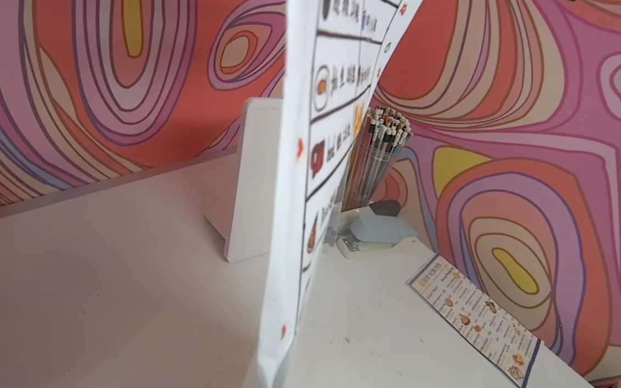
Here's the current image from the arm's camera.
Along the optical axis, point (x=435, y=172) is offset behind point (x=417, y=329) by 192 millimeters.
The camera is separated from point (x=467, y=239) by 766 millimeters.
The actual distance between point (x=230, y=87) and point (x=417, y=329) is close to 495 millimeters.
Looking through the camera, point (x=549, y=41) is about 626 millimeters away.
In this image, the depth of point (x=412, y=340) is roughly 561 millimeters.
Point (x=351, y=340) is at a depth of 511 millimeters.
